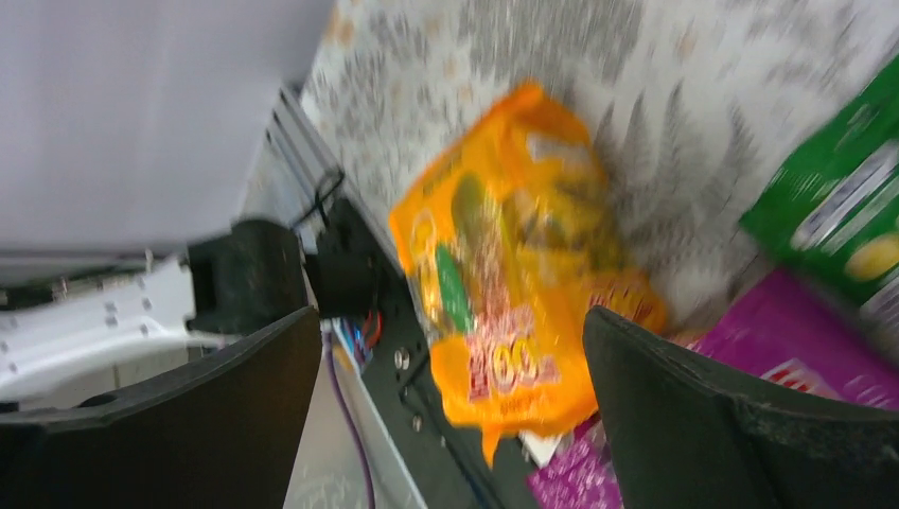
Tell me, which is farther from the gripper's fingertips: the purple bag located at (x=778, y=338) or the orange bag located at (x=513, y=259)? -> purple bag
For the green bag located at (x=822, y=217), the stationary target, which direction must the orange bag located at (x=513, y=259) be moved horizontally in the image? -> right
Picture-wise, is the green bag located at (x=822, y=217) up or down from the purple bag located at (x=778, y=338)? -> up
